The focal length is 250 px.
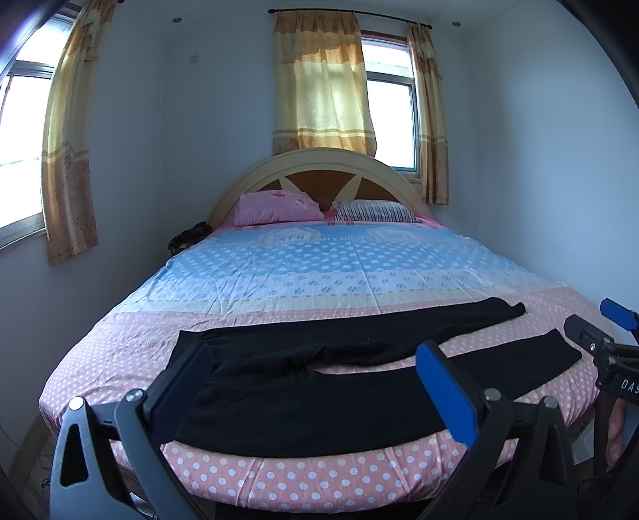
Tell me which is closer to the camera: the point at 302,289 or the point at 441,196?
the point at 302,289

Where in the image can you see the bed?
(320, 272)

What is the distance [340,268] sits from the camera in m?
0.828

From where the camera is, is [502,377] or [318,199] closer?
[502,377]

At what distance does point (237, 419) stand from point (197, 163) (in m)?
2.140

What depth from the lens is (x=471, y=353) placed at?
1.233 ft

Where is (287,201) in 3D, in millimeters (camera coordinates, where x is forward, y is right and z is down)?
(1576, -163, -477)

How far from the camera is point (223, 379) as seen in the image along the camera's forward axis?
1.180 feet

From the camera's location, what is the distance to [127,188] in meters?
1.377

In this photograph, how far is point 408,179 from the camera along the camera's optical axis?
6.341 feet

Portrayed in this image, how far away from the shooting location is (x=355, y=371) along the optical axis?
385 millimetres

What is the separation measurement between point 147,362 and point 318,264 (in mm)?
652

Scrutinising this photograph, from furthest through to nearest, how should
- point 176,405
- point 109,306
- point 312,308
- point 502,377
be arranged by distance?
point 109,306, point 312,308, point 502,377, point 176,405

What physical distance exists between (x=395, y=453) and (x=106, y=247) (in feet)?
5.842

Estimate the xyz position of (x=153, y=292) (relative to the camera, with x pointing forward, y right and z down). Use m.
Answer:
(0.682, -0.519, 0.061)

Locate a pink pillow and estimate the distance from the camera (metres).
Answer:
[276, 206], 1.551 metres

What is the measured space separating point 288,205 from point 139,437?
5.255ft

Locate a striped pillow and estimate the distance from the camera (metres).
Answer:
(376, 210), 1.687 metres

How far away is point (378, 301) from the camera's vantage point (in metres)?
0.615

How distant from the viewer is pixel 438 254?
37.94 inches
